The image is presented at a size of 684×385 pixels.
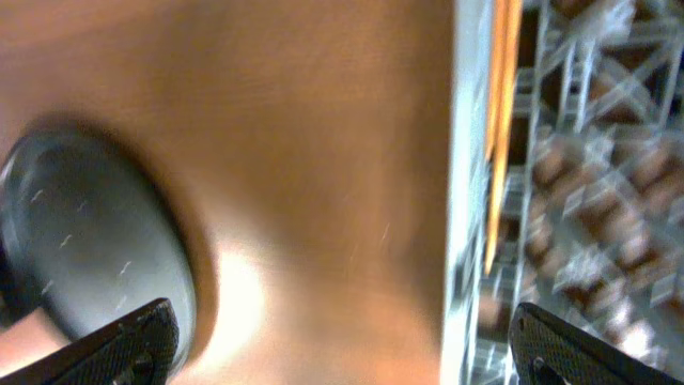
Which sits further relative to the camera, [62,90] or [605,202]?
[62,90]

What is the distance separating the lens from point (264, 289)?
37.9 cm

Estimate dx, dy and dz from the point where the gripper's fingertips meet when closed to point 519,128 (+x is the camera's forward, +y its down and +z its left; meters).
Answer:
(0.141, -0.077, -0.124)

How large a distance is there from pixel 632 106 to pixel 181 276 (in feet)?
1.49

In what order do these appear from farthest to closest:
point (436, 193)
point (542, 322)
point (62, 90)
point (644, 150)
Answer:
point (62, 90) > point (436, 193) > point (644, 150) > point (542, 322)

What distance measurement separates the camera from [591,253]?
0.24 m

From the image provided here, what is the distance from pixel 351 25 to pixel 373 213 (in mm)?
156

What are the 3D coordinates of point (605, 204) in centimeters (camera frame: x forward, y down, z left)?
(22.7, 0.9, -17.6)

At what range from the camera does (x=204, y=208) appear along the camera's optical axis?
0.38 m

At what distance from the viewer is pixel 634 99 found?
0.21 metres

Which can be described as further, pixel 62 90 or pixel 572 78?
pixel 62 90

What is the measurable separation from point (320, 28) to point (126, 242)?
1.210 ft

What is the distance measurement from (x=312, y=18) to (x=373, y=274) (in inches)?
9.00

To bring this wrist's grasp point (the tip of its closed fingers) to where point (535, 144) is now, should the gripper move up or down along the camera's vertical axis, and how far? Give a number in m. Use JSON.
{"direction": "up", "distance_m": 0.066}

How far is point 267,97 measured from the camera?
319 mm

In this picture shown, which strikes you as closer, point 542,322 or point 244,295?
point 542,322

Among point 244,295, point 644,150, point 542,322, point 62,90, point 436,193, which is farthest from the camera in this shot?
point 62,90

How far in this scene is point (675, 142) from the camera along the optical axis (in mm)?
205

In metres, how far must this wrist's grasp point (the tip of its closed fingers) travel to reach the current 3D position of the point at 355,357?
0.29

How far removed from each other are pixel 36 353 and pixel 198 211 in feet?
1.79

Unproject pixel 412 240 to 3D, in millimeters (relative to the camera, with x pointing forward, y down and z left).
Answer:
(299, 42, -63)

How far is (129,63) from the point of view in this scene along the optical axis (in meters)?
0.38

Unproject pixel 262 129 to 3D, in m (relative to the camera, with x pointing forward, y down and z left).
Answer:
(0.330, -0.058, 0.073)

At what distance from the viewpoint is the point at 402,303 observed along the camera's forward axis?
1.040 ft

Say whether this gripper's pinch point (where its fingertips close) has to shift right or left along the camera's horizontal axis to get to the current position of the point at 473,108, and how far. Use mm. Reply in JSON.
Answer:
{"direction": "right", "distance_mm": 65}

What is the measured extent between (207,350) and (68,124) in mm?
340

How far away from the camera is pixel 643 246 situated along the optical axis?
22.3 cm
